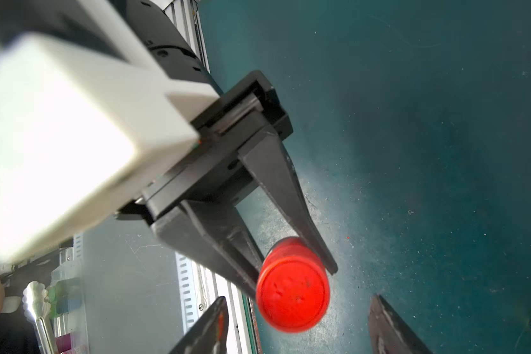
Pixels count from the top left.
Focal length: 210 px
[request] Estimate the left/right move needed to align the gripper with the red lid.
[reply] left by 0.1 cm
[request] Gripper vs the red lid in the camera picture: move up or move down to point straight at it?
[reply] up
